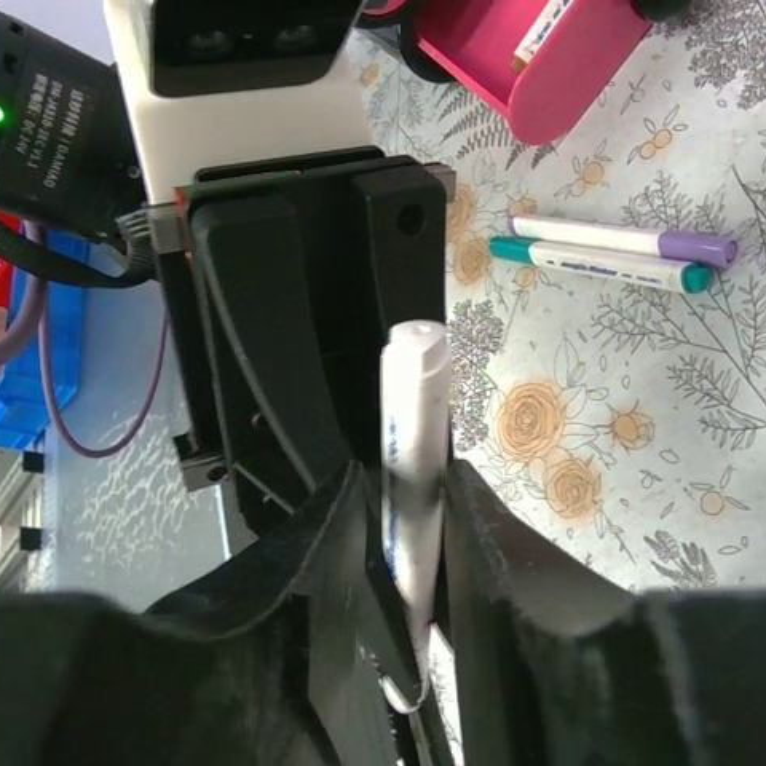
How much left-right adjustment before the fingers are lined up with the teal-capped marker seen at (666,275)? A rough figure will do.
Right 11 centimeters

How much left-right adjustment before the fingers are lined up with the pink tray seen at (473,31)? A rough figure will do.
Right 4 centimeters

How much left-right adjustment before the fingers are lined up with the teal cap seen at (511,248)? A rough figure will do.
Right 5 centimeters

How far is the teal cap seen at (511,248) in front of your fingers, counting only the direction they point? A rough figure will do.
Around 21 centimeters

